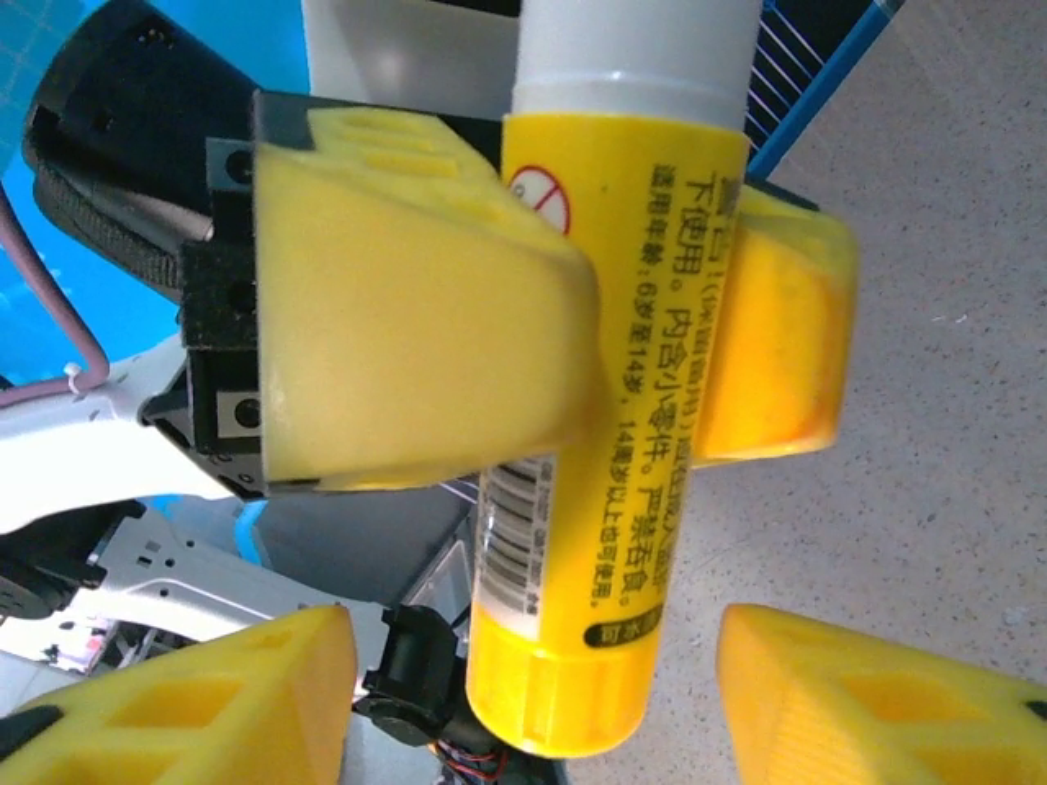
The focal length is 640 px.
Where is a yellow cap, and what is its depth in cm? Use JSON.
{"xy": [550, 704], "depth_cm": 7.5}
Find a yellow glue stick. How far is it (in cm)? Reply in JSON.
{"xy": [627, 148], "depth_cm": 5.7}
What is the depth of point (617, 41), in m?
0.06
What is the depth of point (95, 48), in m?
0.16
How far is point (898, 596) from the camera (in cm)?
33.5
